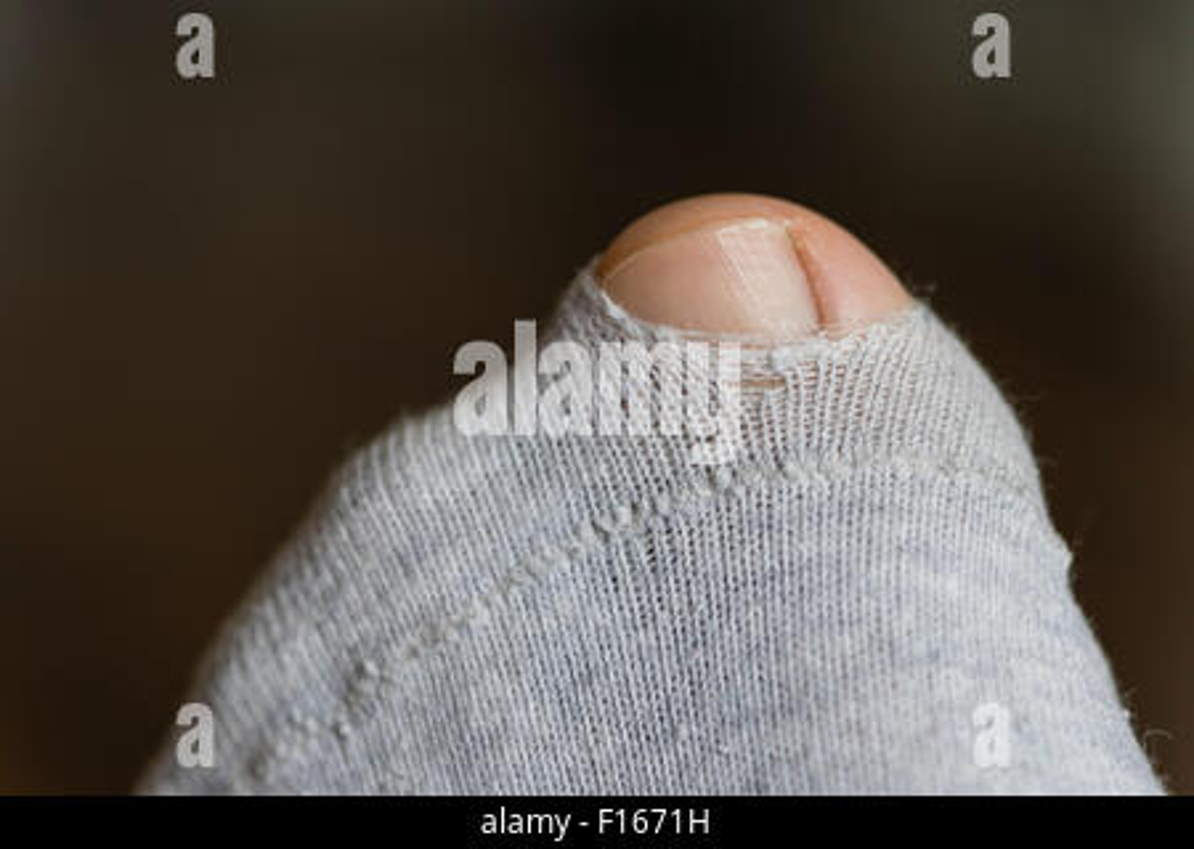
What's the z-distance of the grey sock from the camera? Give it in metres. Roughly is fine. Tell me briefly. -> The camera is 0.23 metres from the grey sock.
